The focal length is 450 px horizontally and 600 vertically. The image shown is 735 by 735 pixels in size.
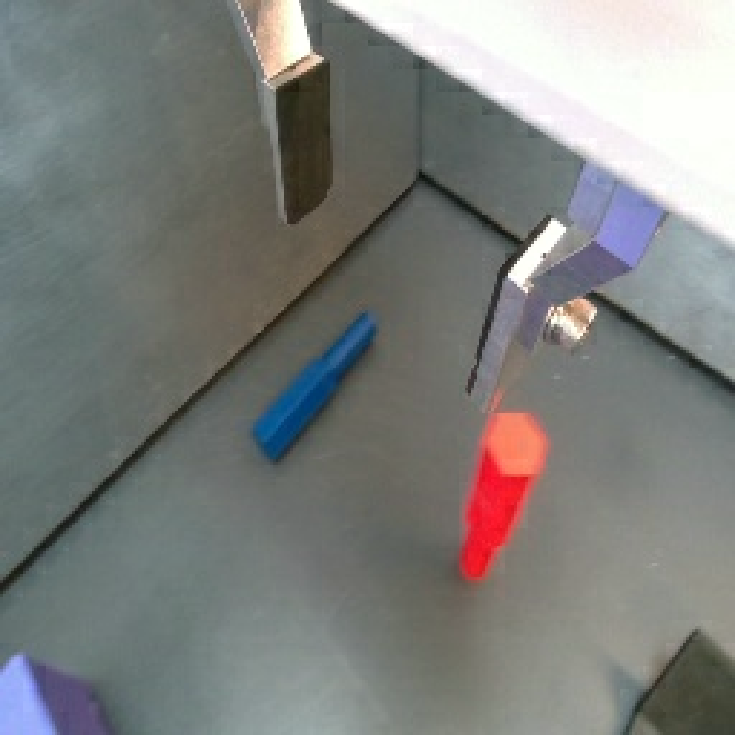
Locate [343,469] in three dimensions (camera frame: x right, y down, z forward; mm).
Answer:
(-10, 46, 279)

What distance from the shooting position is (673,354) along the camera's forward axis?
307mm

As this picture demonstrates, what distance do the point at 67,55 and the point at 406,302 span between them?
241mm

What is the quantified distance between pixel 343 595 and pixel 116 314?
0.19 metres

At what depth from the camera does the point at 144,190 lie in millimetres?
281

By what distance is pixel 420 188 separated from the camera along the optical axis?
401 mm

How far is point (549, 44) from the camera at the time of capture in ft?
0.22

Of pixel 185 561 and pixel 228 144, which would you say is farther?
pixel 228 144

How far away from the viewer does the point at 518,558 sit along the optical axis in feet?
0.82

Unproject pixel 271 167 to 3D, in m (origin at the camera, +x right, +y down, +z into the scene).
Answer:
(-0.063, -0.110, 0.325)

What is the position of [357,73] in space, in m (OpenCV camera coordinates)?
(-0.001, -0.179, 0.359)

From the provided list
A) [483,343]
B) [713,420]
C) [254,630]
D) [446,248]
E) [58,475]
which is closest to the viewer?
[483,343]

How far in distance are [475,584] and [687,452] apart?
0.15m

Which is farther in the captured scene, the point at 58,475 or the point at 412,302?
the point at 412,302

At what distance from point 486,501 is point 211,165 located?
241mm

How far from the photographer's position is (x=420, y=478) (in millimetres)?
274

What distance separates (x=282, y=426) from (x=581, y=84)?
231 millimetres

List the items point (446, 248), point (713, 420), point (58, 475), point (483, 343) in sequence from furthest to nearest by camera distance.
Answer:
point (446, 248) > point (713, 420) > point (58, 475) > point (483, 343)

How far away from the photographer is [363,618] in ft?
0.78

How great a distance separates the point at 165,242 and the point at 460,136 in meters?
0.25

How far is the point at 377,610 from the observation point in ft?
0.79

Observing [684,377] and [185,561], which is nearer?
[185,561]

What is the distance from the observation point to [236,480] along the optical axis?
0.28 meters
